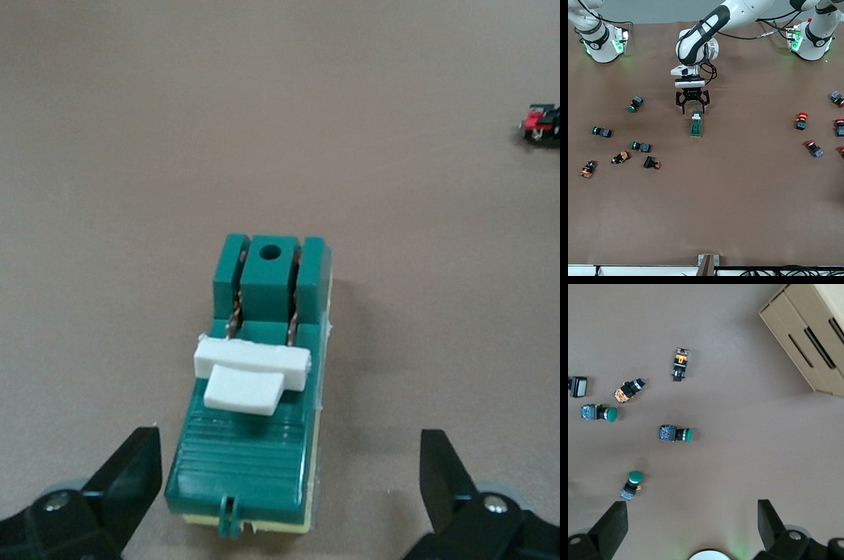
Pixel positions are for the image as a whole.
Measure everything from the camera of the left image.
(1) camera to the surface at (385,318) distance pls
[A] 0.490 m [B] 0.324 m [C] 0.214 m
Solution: C
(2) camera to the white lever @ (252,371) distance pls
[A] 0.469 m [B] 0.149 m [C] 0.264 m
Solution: B
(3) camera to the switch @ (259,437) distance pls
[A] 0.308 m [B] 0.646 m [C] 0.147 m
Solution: C
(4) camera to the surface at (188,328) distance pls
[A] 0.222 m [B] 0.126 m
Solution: A
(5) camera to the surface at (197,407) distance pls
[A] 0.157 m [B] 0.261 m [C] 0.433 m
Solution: A
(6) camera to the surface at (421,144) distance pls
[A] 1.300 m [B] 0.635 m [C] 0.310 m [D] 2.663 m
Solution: C
